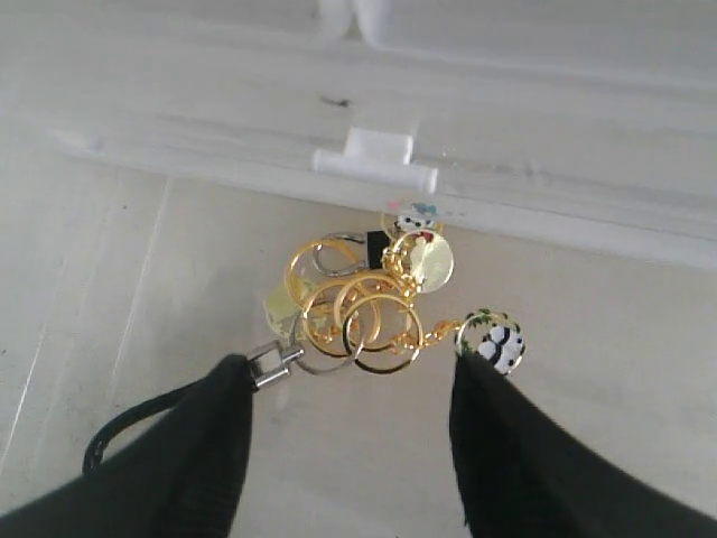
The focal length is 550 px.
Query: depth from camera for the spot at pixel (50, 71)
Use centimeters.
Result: It's roughly 15.8 cm from the lens.
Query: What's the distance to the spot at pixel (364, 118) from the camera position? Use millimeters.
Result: 126 mm from the camera.
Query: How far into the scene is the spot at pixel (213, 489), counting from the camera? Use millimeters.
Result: Roughly 89 mm.
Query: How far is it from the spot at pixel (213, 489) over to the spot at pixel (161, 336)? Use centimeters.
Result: Roughly 16.6 cm in a straight line.
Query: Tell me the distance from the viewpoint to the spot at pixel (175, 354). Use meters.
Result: About 0.240 m from the camera.
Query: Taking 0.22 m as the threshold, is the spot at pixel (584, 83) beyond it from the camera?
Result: no
